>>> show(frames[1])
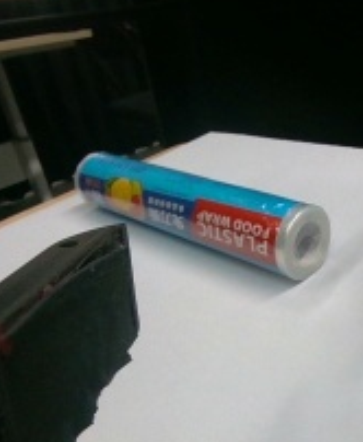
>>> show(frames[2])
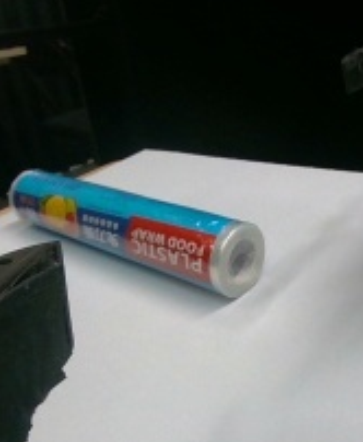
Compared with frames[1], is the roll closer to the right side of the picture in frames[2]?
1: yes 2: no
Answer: 2
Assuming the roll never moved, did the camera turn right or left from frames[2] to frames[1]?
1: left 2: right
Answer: 1
